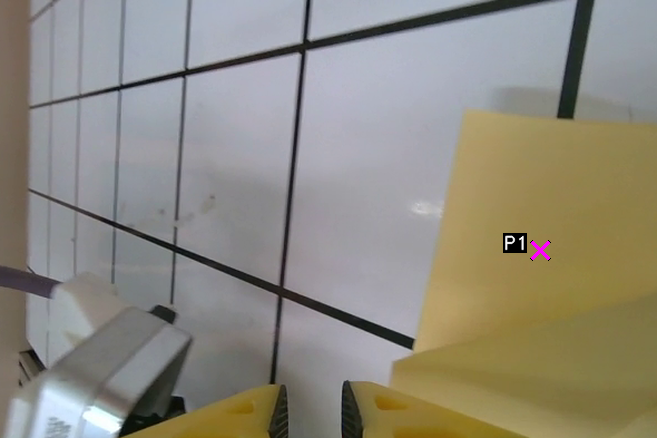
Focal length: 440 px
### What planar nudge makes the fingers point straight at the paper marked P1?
right 5.8 cm and up 2.1 cm

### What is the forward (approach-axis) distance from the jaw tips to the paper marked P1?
approximately 3.1 cm

